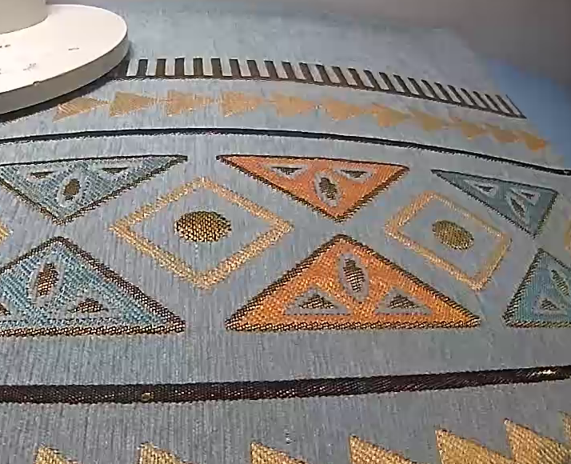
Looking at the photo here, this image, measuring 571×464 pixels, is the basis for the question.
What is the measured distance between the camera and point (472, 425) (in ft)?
0.424

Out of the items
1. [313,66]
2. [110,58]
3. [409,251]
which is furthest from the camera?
[313,66]

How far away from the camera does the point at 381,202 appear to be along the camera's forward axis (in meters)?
0.198

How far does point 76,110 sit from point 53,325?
0.129 metres

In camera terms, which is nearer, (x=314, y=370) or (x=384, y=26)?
(x=314, y=370)

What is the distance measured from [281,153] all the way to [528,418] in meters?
0.140

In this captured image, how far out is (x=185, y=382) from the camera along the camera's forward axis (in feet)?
0.400

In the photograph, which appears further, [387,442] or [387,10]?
[387,10]

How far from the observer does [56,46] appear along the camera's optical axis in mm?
240

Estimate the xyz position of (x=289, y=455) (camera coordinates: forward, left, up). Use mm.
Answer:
(113, -3, -54)

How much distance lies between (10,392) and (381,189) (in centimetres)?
15.8

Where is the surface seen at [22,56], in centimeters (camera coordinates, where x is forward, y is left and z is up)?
(22.8, 13.2, 10.2)

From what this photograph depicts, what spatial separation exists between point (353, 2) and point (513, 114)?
14.7cm

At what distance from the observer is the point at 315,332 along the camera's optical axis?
0.143 metres

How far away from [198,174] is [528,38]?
37.4 centimetres

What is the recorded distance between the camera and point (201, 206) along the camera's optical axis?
17.6 cm

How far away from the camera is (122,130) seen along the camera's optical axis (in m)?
0.208

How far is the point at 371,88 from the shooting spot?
282 millimetres

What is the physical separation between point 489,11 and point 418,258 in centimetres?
31.9

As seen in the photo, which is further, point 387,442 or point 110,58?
point 110,58

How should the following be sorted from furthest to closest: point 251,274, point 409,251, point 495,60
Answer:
point 495,60 → point 409,251 → point 251,274

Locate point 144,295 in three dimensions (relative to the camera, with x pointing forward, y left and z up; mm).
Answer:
(141, 42, -19)

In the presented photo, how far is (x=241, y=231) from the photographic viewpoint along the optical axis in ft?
0.555
